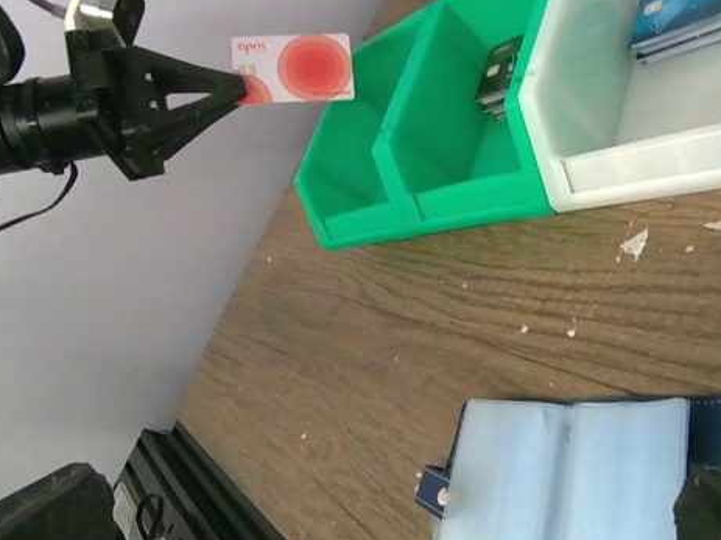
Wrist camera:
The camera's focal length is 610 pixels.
**Question:** lateral offset of the card located at 310,66 from the gripper fingers? [m]
**Answer:** 0.061 m to the left

**Question:** How far should the end effector advance along its axis to be level with the card located at 310,66? [m]
**Answer:** ~0.393 m

**Question:** Which direction along the image's vertical axis must the gripper shift to point at the card located at 310,66?
**Answer:** up

